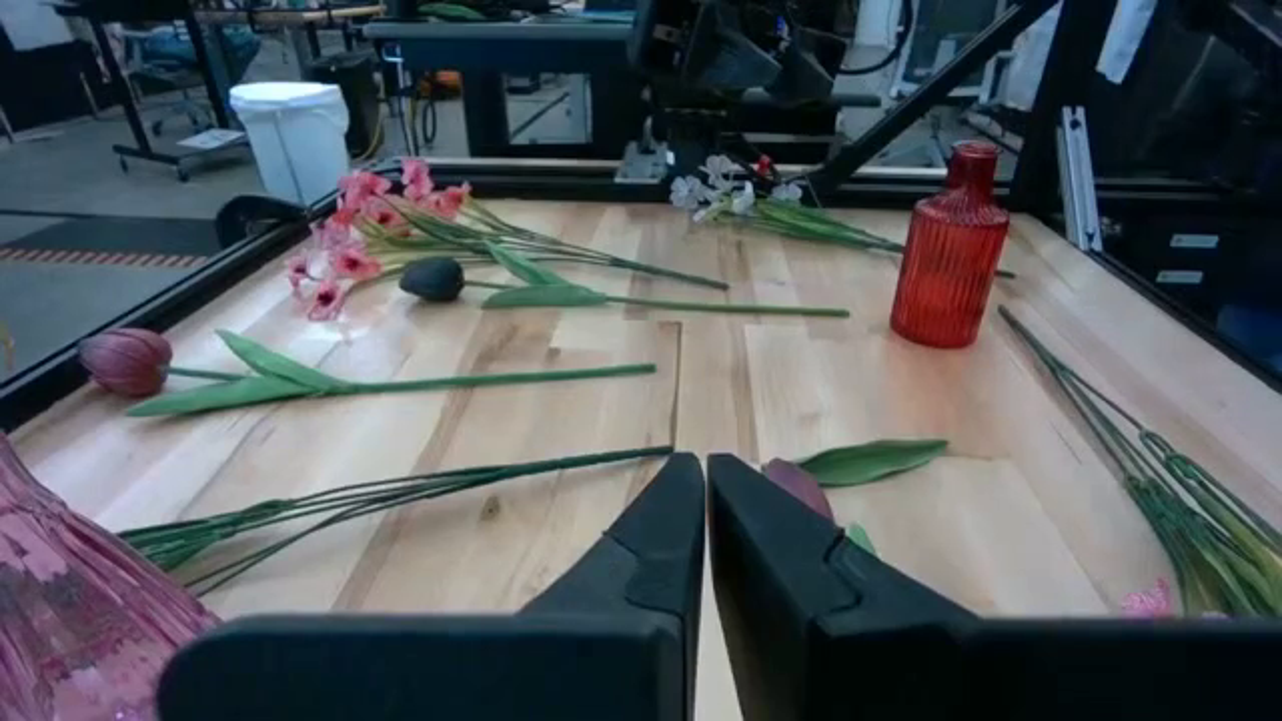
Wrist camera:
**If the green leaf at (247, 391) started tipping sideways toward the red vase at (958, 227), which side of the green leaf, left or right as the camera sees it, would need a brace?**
right

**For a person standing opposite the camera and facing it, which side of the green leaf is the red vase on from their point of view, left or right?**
left

